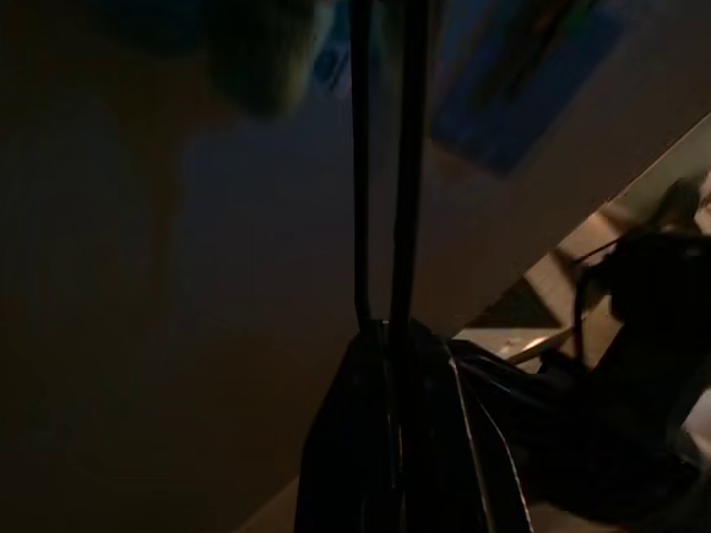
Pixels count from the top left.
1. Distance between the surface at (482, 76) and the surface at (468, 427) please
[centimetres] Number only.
19.8
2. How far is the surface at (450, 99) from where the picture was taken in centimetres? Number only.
23.7
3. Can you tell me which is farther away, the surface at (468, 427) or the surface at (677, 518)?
surface at (677, 518)
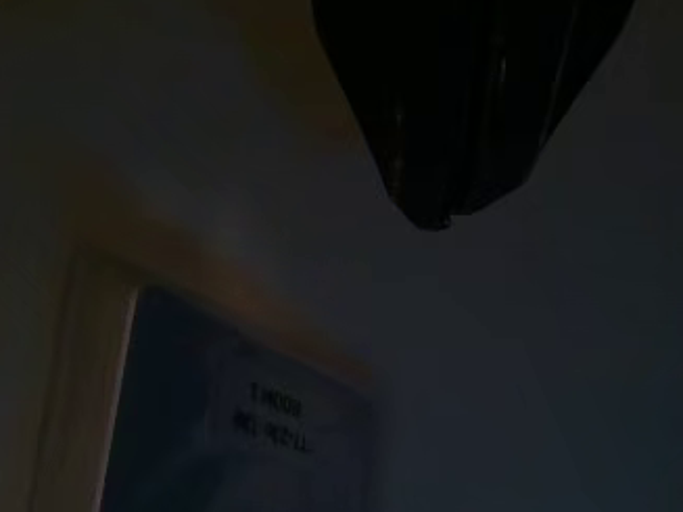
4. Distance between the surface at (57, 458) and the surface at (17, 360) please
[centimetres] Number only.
1.3
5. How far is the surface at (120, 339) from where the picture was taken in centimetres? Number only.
10.8
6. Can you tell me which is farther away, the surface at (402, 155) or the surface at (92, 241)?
surface at (92, 241)
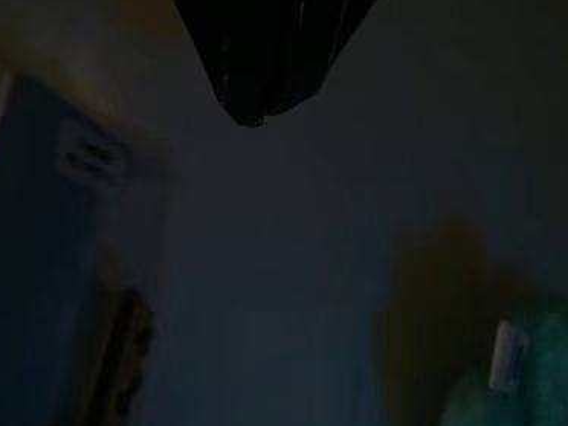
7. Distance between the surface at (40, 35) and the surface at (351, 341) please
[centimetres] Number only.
12.6
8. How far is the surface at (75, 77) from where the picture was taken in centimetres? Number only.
14.2
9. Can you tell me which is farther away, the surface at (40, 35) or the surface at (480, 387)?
surface at (480, 387)
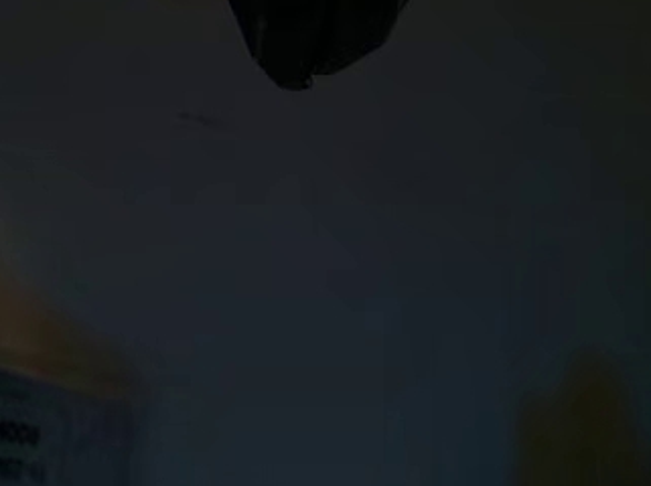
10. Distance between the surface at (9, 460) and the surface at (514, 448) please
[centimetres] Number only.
11.2
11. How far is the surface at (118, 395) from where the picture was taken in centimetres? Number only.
11.8
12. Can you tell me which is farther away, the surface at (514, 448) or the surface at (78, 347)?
surface at (514, 448)
